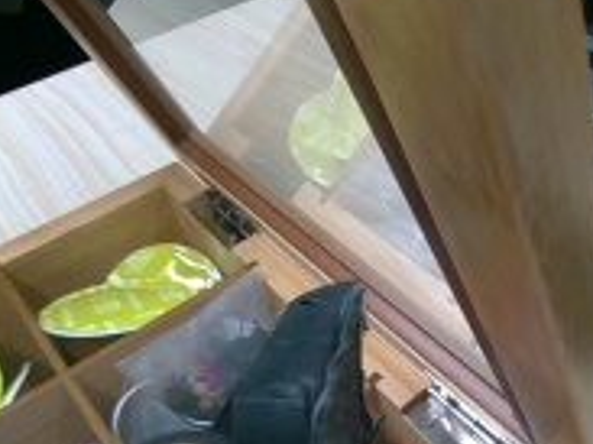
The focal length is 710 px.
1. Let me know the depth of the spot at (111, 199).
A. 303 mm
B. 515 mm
A
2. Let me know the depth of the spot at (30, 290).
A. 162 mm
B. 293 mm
B
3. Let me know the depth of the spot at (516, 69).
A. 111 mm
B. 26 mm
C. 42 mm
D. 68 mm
D
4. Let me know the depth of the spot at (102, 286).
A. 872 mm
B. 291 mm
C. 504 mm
B
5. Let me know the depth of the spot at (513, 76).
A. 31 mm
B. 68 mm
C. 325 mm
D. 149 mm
B
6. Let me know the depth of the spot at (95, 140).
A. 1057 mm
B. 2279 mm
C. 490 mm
C
